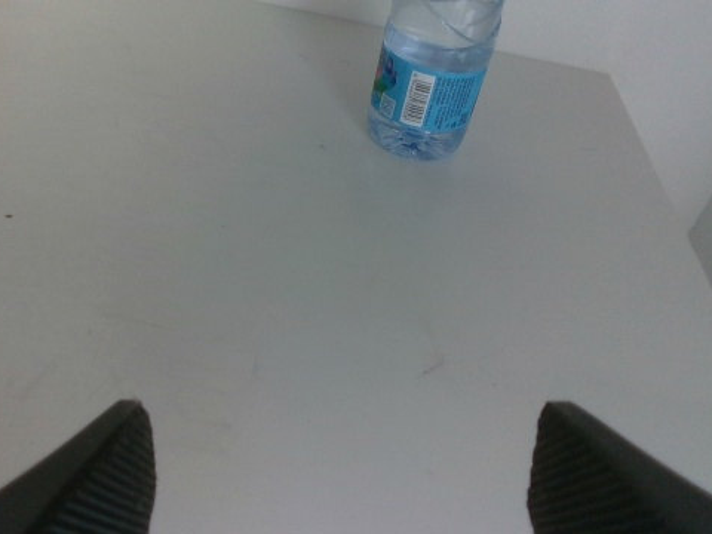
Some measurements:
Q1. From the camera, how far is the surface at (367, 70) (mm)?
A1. Its depth is about 521 mm.

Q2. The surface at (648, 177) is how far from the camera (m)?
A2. It's roughly 0.478 m from the lens.

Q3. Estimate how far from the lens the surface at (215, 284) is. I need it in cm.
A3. Depth: 31.3 cm.

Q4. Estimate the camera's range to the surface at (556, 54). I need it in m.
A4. I'd say 0.594 m.

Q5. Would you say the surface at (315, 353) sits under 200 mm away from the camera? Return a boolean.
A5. False

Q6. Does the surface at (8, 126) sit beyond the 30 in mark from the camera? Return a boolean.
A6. False

